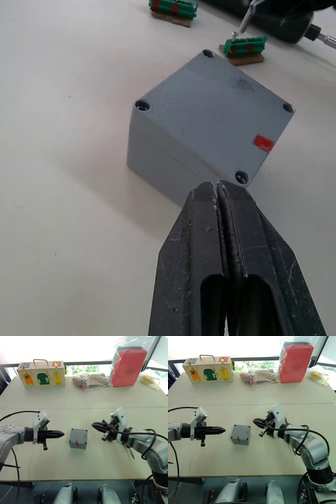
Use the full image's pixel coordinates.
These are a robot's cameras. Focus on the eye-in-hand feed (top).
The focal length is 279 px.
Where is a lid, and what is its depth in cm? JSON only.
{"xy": [213, 99], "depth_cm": 15.7}
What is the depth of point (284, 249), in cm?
6.7
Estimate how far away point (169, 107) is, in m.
0.146
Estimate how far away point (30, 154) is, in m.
0.167
